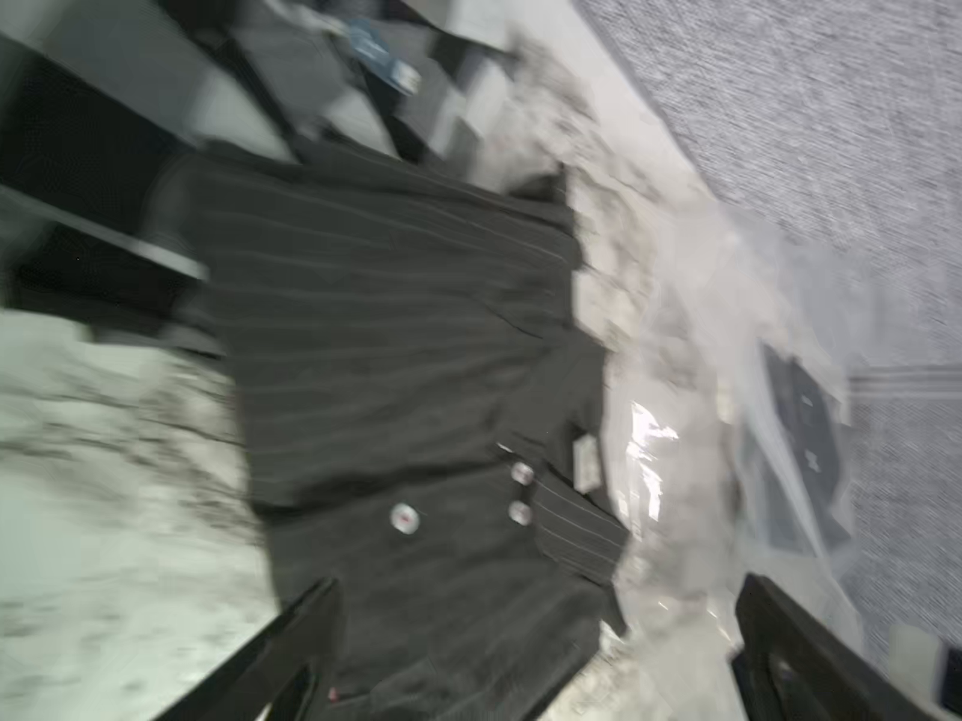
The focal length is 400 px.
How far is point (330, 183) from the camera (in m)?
0.194
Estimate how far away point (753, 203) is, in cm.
51.9
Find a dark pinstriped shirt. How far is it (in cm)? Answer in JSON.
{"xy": [417, 369], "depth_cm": 23.2}
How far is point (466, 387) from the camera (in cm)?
25.5
